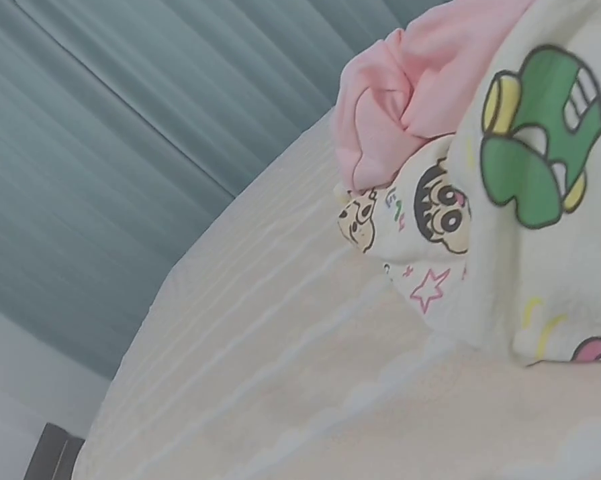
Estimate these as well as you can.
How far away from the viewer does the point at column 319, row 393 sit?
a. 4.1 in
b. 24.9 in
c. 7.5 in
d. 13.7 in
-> c
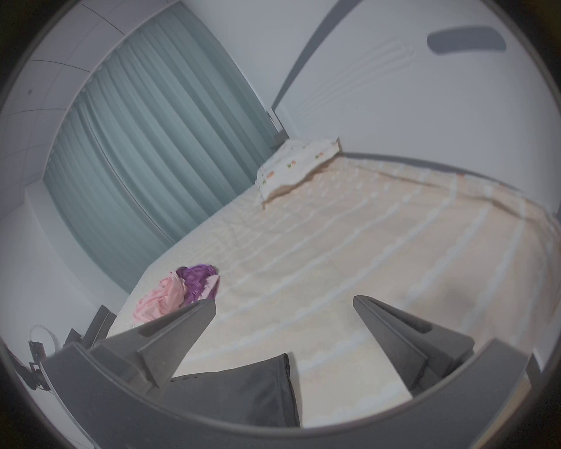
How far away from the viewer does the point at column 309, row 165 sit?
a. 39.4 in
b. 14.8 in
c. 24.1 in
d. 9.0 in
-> c
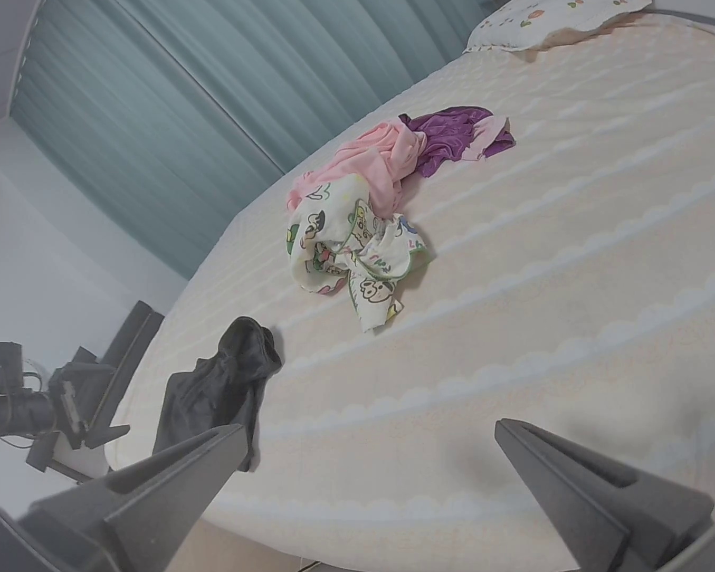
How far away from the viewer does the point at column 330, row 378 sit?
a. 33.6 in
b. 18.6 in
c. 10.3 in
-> c
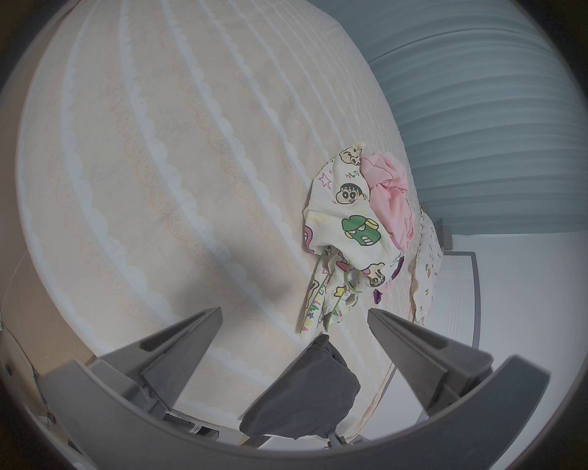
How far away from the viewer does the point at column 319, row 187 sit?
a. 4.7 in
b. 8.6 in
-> b
